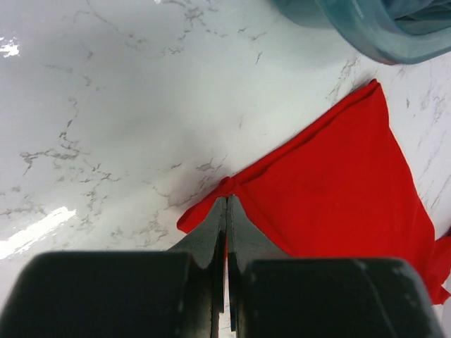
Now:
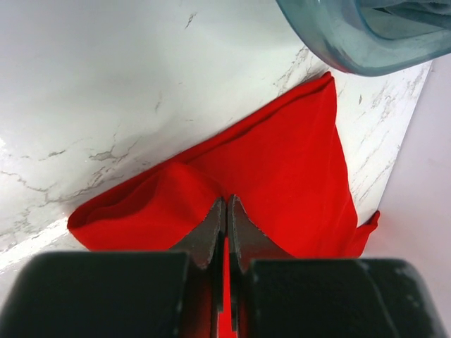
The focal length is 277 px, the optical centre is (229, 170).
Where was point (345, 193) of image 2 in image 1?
[414, 198]
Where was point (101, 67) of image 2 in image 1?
[203, 99]
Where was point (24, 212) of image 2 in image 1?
[155, 214]
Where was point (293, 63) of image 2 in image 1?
[339, 78]
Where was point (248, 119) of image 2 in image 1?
[309, 129]
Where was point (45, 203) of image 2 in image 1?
[168, 206]
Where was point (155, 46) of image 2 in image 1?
[236, 79]
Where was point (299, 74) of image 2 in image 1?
[346, 88]
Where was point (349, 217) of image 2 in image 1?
[423, 226]
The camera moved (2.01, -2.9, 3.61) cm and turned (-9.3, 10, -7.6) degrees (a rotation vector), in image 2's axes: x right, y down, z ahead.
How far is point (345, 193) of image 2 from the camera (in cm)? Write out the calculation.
Same point in image 1: (414, 198)
Lens distortion: small
Corrected for the turn = (414, 198) rotated by (9.3, -10, 7.6) degrees = (348, 171)
Shift in y = 171 - 193 = -22 px
Pixels from centre = 171 - 170 = 1 px
Depth = (focal length * move down - pixels from centre * move ahead) / shift = (277 * (-2.9) - 1 * 3.61) / (-22) = (-803.3 - 3.61) / (-22) = -806.91 / (-22) = 36.7 cm
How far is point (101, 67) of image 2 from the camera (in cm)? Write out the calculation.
Same point in image 1: (203, 99)
Lens distortion: small
Corrected for the turn = (203, 99) rotated by (9.3, -10, 7.6) degrees = (164, 39)
Shift in x = 164 - 101 = 63 px
Pixels from centre = 164 - 229 = -65 px
Depth = (focal length * move right - pixels from centre * move ahead) / shift = (277 * 2.01 - (-65) * 3.61) / 63 = (556.77 - (-234.65)) / 63 = 791.42 / 63 = 12.6 cm
